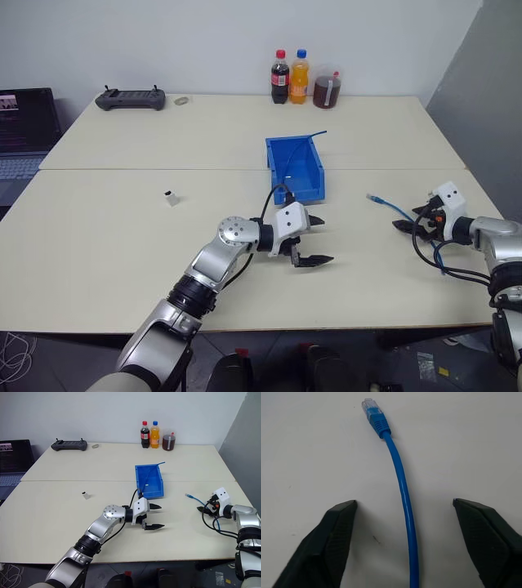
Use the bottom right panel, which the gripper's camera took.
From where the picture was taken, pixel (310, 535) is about 2.5 inches away.
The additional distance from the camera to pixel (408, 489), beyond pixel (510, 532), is 1.8 inches.
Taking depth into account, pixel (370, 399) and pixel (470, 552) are 5.4 inches apart.
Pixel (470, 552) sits 3.2 inches from the camera.
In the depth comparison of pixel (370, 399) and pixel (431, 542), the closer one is pixel (431, 542).
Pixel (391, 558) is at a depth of 3.6 inches.
